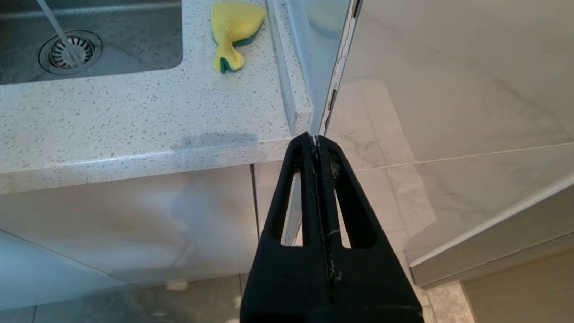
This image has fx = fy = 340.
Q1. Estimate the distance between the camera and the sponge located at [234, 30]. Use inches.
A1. 13.9 inches

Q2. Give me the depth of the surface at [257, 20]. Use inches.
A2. 14.3 inches

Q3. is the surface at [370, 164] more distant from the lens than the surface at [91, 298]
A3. no

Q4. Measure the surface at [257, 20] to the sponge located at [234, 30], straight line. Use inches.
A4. 1.1 inches

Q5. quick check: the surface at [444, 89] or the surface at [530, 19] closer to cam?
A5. the surface at [530, 19]

